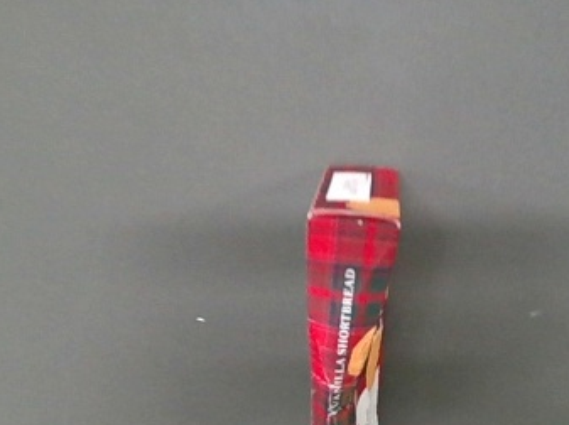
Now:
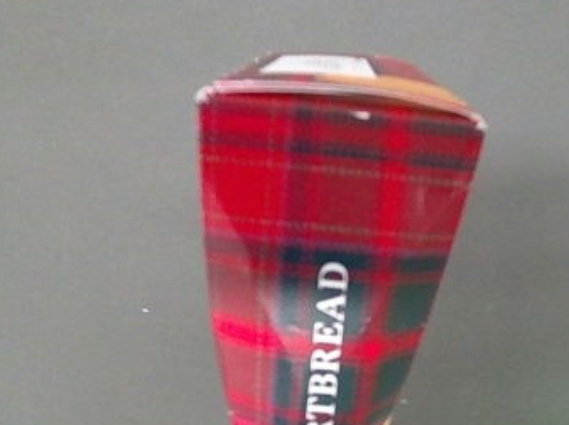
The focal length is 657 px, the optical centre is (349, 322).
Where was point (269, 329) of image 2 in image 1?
moved
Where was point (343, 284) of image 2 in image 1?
moved
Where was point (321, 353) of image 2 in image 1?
moved
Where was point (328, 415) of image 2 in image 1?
moved
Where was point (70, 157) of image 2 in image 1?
[131, 110]
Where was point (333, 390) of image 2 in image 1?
moved
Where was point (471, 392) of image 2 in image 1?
out of view
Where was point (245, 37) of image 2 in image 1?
out of view
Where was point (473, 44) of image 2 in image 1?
out of view
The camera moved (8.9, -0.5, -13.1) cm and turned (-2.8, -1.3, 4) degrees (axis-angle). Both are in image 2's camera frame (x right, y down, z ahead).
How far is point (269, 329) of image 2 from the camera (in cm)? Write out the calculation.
Same point in image 1: it moved, so can't triangulate
Depth ≈ 10.0 cm
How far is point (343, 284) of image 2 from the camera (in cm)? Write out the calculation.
Same point in image 1: it moved, so can't triangulate
Depth ≈ 9.7 cm
